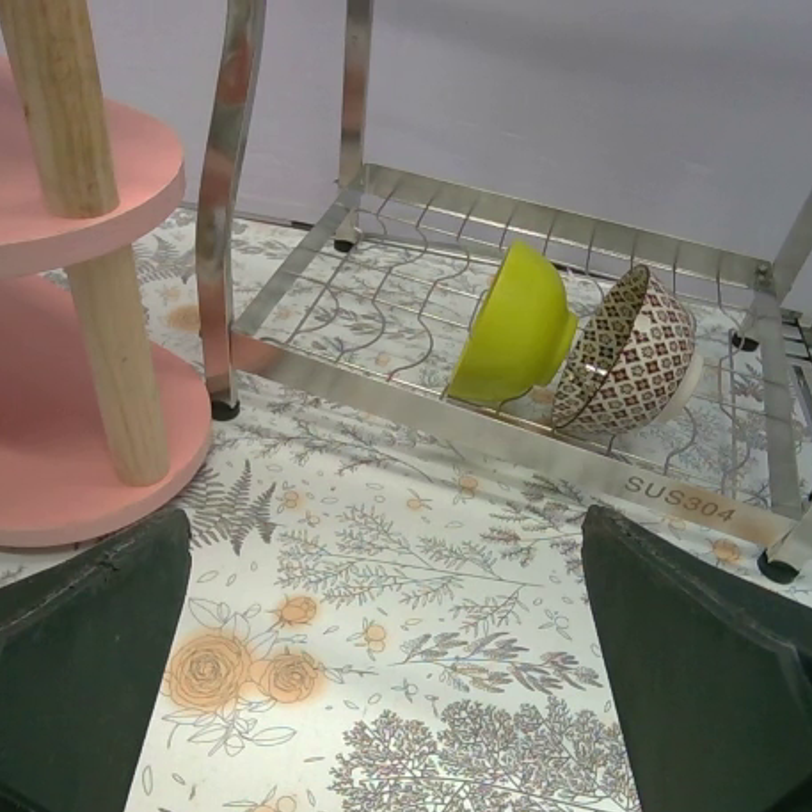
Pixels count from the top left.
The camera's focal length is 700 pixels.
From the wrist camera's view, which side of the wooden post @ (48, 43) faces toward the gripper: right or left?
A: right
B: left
A
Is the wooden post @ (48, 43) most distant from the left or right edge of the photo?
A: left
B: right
B
